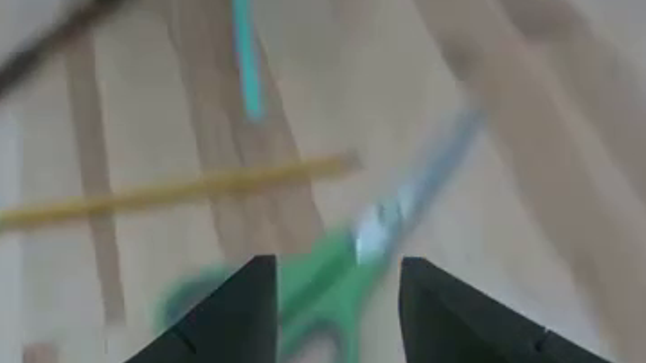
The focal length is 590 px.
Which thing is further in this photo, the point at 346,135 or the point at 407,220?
the point at 346,135

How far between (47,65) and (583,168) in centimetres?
27.8

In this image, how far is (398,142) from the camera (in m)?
0.279

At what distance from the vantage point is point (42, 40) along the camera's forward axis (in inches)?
12.40

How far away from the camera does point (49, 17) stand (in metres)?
0.332

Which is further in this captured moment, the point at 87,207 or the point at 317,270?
the point at 87,207

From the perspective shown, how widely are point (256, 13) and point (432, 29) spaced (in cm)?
9.8

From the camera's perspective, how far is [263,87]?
30.0 centimetres

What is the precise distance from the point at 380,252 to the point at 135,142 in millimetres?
131

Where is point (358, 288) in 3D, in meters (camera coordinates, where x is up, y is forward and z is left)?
(-0.043, 0.236, -0.014)

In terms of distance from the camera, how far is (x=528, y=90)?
11.64 inches

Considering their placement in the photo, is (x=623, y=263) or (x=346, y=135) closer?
(x=623, y=263)

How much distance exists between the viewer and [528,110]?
28.9 cm

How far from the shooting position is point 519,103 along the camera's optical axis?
29.2 centimetres

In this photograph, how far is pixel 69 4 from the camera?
337mm

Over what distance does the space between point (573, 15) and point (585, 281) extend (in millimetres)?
156

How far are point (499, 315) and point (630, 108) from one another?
245 millimetres

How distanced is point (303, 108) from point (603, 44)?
16.0 cm

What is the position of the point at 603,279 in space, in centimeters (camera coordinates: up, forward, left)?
(-3.9, 24.2, -11.2)

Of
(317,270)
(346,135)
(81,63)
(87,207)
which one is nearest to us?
(317,270)

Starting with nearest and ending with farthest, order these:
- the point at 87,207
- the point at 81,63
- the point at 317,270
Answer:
the point at 317,270 → the point at 87,207 → the point at 81,63

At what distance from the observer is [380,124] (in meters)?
0.286

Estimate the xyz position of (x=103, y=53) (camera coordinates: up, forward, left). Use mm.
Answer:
(71, 316, 122)
